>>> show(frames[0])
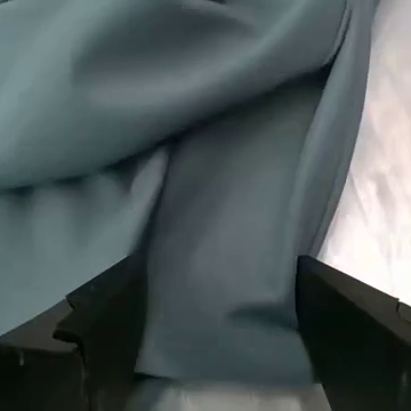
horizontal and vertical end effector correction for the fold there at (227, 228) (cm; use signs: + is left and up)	(-0.4, 0.6)
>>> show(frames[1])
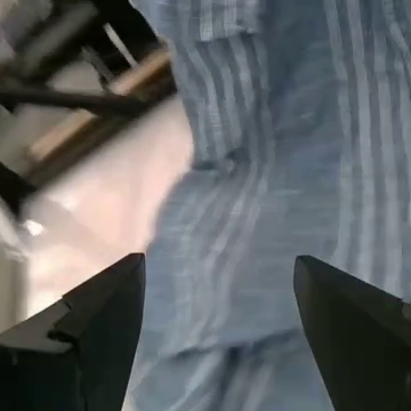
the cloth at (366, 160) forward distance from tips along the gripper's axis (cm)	19.3
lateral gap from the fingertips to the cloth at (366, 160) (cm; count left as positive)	-13.5
